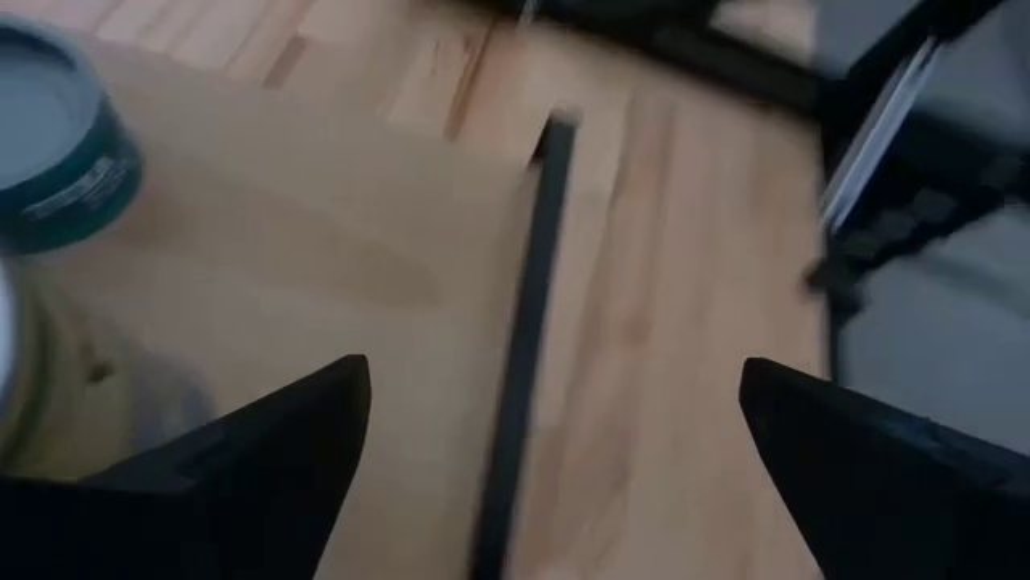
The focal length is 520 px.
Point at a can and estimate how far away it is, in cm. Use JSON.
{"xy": [70, 153], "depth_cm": 15.2}
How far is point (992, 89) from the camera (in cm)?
62.5
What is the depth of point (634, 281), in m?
0.395
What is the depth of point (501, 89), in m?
0.434
